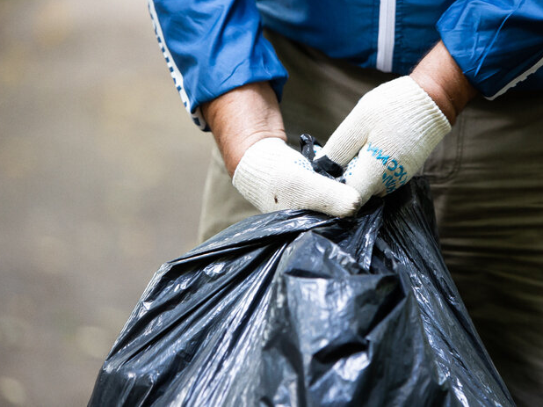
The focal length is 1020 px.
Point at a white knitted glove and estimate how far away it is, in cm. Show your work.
Location: (387, 137)
Endpoints: (345, 181), (428, 95)
Size in pixels = √((428 - 345)² + (181 - 95)²) = 120 px
Real size ≈ 12.5 cm
Distance = focal length × real size / size in pixels = 1020 × 12.5 / 120 = 106.2 cm
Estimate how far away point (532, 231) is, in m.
1.27
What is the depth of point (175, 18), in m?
1.18
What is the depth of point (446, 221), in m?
1.29
